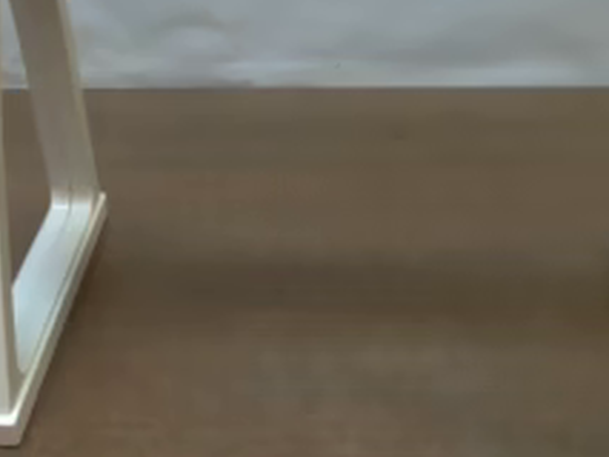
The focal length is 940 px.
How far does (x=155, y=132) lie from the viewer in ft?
1.88

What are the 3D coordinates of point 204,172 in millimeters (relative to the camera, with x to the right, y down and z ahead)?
(-58, -32, 529)

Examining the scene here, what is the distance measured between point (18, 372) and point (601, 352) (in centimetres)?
23.7

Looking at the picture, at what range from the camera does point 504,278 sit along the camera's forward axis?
0.45 m

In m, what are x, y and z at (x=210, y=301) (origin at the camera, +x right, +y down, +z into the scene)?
(-0.043, 0.033, 0.424)

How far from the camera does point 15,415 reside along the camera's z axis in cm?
34.1

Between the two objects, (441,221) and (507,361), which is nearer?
(507,361)

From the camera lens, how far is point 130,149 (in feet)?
1.81

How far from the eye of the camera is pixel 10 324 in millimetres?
336

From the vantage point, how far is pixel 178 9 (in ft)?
2.00

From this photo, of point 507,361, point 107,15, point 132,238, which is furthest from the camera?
point 107,15

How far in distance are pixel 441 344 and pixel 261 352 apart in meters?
0.08

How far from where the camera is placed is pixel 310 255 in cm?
45.9

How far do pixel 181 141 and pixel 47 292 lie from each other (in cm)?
18.4

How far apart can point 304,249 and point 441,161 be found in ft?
0.41

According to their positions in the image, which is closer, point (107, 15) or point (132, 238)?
point (132, 238)

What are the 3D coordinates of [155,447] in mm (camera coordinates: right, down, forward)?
(-56, 81, 346)

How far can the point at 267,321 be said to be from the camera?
413 millimetres

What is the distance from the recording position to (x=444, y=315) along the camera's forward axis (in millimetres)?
419

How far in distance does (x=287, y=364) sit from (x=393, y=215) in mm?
132

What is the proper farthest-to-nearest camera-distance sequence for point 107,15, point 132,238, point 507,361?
point 107,15 > point 132,238 > point 507,361

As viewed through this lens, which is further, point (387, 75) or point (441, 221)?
point (387, 75)

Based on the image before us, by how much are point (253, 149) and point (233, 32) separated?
10.6 centimetres
